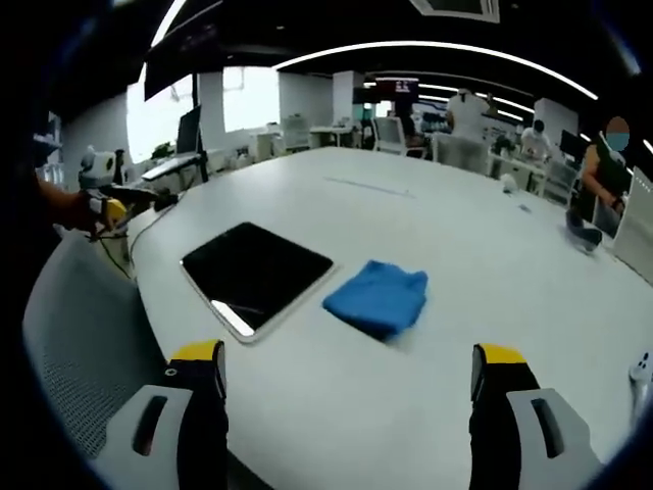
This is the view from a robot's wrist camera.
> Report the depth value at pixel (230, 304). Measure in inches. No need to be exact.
About 9 in.
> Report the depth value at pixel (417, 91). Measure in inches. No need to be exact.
About 82 in.
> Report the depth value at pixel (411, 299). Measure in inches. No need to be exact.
About 8 in.
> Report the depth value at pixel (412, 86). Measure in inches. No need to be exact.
About 82 in.
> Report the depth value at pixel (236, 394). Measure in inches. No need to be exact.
About 6 in.
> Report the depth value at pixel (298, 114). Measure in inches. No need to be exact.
About 141 in.
